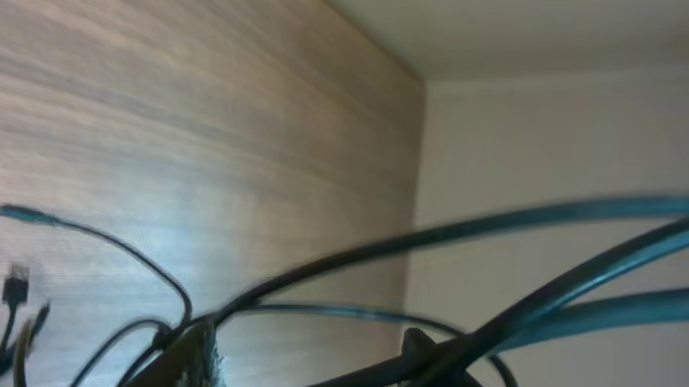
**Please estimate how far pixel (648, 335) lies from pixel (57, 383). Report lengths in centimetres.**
78.6cm

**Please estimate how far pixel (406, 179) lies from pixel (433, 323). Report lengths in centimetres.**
29.2cm

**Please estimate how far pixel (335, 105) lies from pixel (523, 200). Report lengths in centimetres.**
39.7cm

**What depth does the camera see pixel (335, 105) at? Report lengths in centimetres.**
65.5cm

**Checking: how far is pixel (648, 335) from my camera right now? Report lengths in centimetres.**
69.4cm

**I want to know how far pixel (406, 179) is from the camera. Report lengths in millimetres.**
882mm

